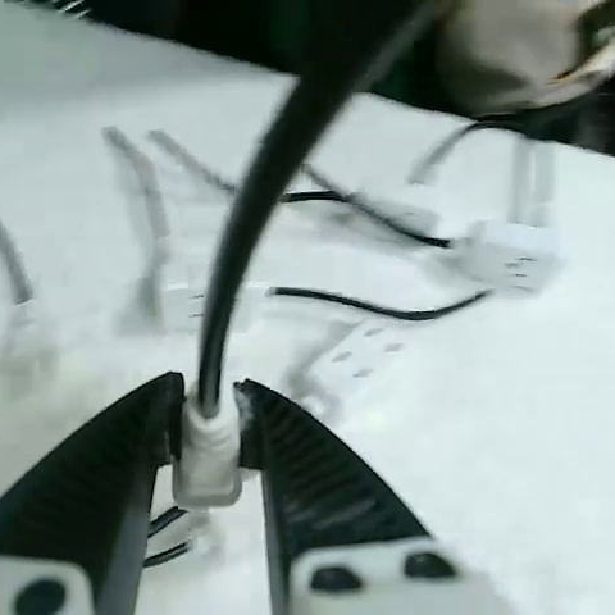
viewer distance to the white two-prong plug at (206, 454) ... 0.12 m
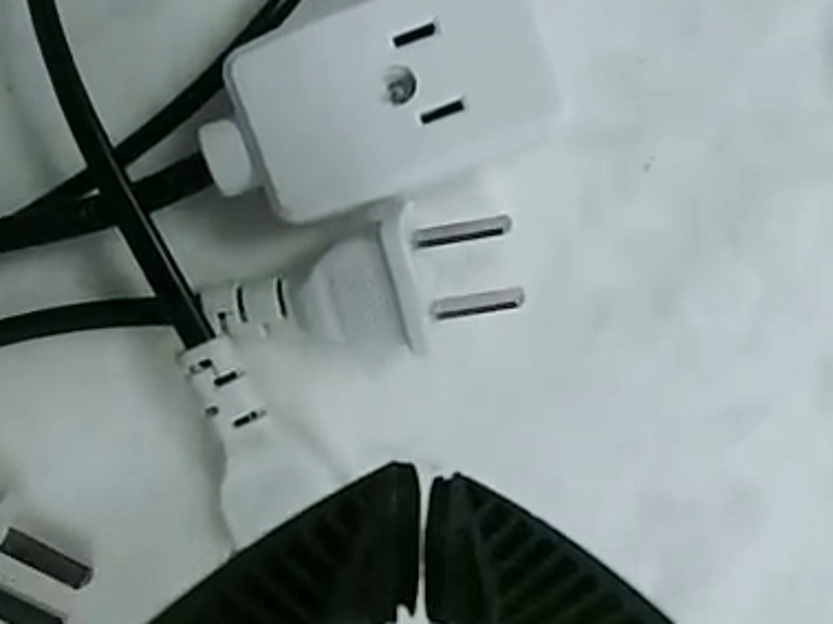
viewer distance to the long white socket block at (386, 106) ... 0.15 m
